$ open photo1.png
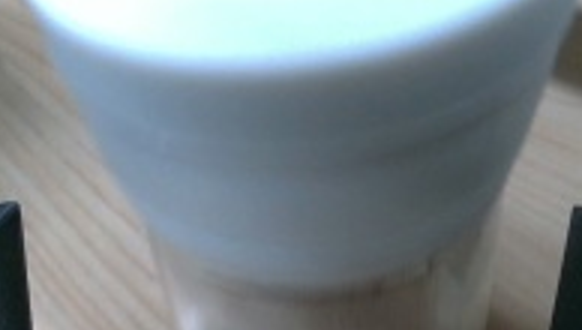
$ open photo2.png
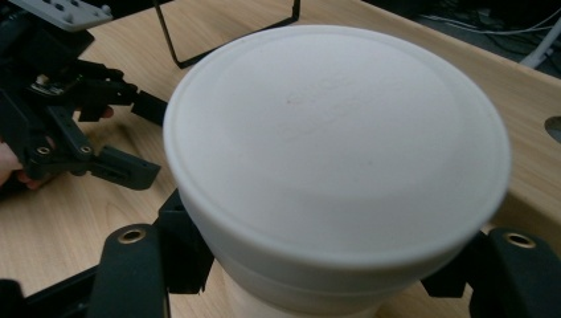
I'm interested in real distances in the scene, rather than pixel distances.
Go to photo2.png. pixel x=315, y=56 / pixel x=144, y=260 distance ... 7.4 centimeters
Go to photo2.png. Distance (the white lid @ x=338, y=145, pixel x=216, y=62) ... 4.6 centimeters
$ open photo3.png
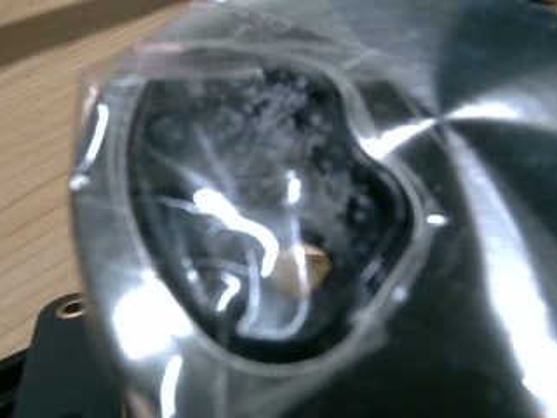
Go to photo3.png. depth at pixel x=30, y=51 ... 24.3 centimeters
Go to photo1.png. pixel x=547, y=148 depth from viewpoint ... 25.0 centimeters
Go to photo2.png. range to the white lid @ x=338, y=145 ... 7.0 centimeters
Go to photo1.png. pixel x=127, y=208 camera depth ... 24.3 centimeters
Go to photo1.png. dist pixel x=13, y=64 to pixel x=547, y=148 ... 23.7 centimeters
